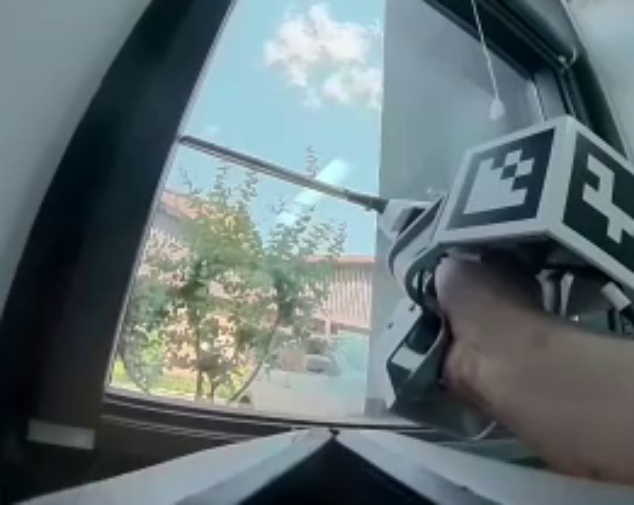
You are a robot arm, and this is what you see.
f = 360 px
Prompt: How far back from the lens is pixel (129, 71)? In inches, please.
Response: 7.6 in.

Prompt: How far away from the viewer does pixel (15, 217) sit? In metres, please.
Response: 0.127 m.

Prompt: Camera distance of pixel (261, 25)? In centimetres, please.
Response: 48.1 cm.

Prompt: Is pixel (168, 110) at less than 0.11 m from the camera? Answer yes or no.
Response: No.

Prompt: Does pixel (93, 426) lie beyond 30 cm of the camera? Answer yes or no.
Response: No.

